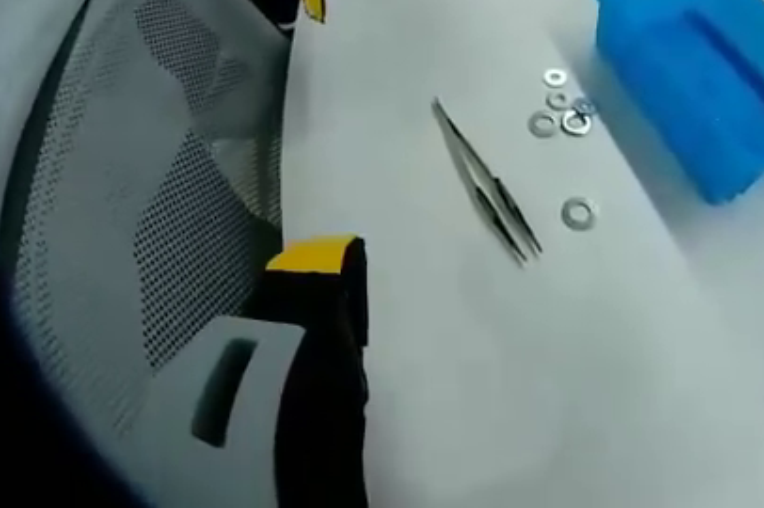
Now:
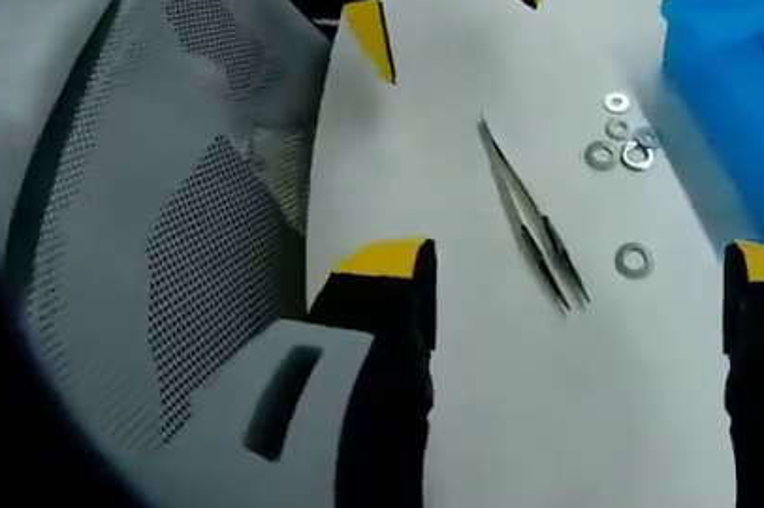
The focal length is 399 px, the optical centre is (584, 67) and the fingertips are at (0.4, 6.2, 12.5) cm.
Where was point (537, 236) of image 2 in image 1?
[491, 196]
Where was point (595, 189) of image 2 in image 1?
[540, 153]
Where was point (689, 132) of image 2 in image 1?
[623, 100]
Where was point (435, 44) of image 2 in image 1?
[387, 30]
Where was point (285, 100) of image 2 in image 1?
[250, 100]
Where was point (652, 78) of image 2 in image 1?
[586, 54]
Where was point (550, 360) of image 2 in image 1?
[510, 308]
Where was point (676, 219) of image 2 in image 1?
[615, 176]
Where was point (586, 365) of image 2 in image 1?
[543, 311]
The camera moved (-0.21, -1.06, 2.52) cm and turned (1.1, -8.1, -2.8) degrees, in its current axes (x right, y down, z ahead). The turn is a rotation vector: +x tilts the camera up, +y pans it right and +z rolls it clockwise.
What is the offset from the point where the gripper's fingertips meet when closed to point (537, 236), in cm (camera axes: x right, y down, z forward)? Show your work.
Same point in image 1: (491, 196)
Lens distortion: too large to triangulate
Depth ≈ 18.4 cm
Right of the camera ≈ -2.4 cm
Down from the camera ≈ 8.4 cm
From the fingertips = (right, down, depth) - fingertips = (-2.4, 8.4, 18.4) - (0.4, 6.2, 12.5) = (-2.8, 2.2, 5.9) cm
Would the fingertips close on that exact spot? no
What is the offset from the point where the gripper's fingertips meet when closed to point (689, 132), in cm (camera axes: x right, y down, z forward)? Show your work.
Same point in image 1: (623, 100)
Lens distortion: too large to triangulate
Depth ≈ 23.4 cm
Right of the camera ≈ 6.4 cm
Down from the camera ≈ 4.0 cm
From the fingertips = (right, down, depth) - fingertips = (6.4, 4.0, 23.4) - (0.4, 6.2, 12.5) = (6.0, -2.2, 10.9) cm
Would the fingertips close on that exact spot? no
